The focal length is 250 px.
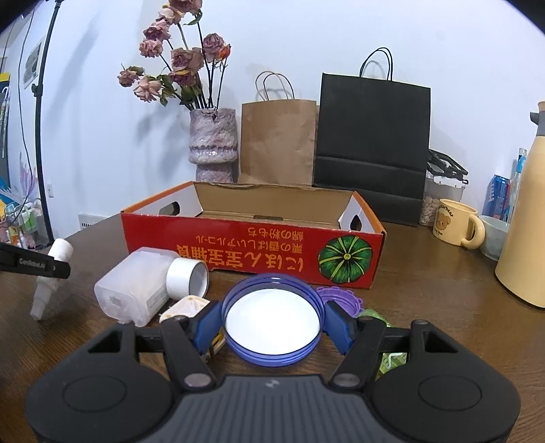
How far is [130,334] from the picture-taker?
7.4 centimetres

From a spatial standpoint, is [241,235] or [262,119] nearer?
[241,235]

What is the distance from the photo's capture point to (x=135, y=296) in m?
0.195

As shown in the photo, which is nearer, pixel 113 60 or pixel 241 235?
pixel 241 235

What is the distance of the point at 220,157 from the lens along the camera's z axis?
2.006 feet

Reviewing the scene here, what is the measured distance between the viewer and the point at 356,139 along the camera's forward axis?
502 millimetres

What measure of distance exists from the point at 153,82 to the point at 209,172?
297 mm

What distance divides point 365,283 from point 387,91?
43.8cm

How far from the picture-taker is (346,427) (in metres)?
0.040

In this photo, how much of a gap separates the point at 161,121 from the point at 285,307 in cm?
84.5

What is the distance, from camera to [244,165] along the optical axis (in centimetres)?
66.7

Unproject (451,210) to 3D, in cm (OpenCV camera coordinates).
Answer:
(35.9, -7.2, 41.8)

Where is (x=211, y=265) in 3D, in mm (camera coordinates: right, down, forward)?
(-76, 23, 302)

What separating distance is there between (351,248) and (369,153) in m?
0.340

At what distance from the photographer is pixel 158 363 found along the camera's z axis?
16.2cm

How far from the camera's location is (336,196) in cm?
46.6

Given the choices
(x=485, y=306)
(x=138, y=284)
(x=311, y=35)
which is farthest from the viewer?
(x=311, y=35)

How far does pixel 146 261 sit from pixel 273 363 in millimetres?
180

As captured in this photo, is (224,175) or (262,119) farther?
(224,175)

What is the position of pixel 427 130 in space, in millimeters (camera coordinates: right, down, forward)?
(334, -253, 436)

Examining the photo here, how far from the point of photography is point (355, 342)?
0.252 feet

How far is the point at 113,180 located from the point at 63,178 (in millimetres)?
520

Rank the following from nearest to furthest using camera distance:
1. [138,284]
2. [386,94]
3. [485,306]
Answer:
[138,284] → [485,306] → [386,94]
